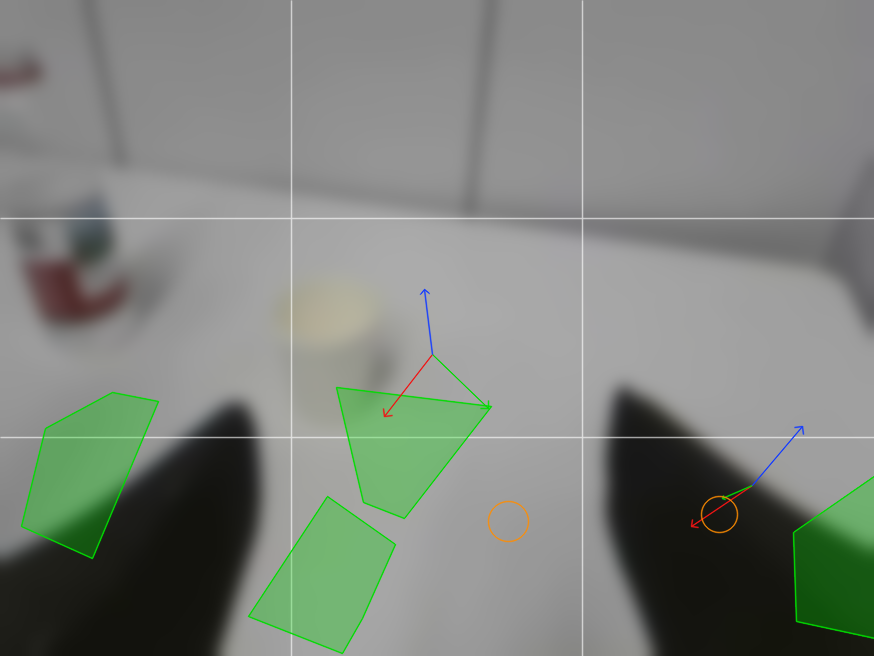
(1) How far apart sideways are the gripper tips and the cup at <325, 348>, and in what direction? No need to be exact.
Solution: left: 63 millimeters
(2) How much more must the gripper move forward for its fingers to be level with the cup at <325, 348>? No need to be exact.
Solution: 272 millimeters
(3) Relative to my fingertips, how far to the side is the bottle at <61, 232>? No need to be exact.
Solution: left: 245 millimeters
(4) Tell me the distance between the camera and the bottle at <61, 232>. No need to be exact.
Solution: 457 millimeters
